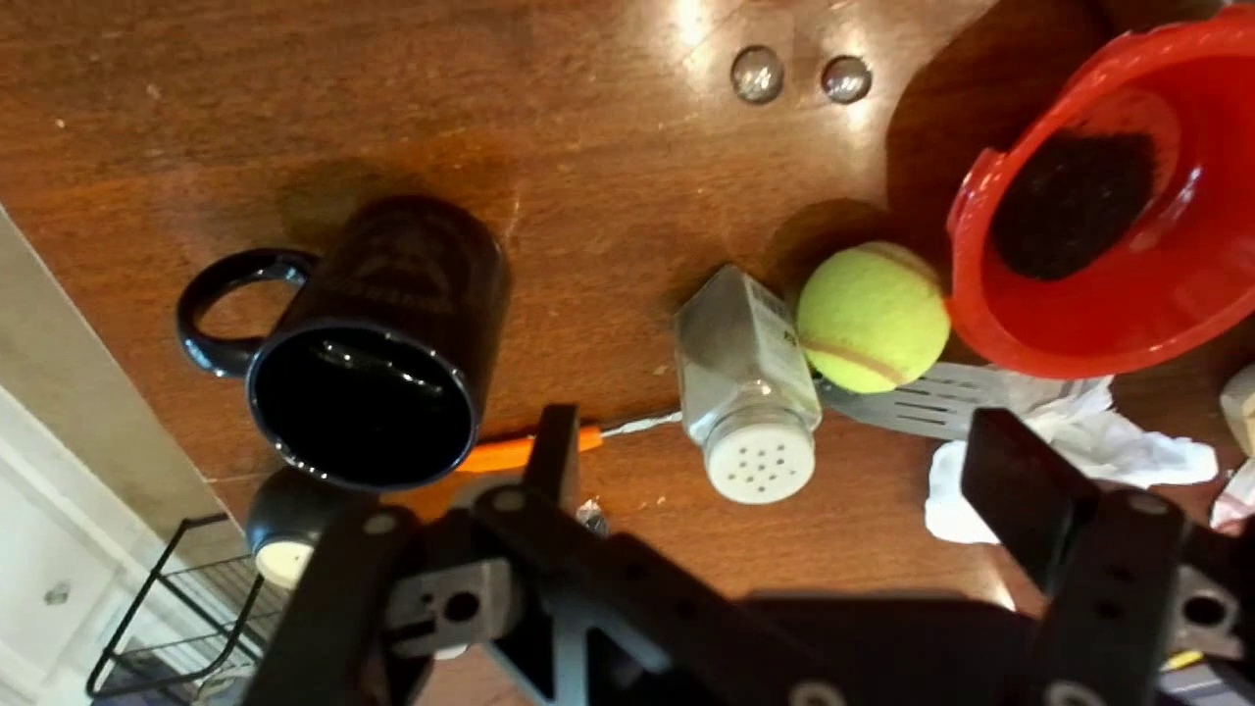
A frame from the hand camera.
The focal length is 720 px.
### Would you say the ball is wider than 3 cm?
yes

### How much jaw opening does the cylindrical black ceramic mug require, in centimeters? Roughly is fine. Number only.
10

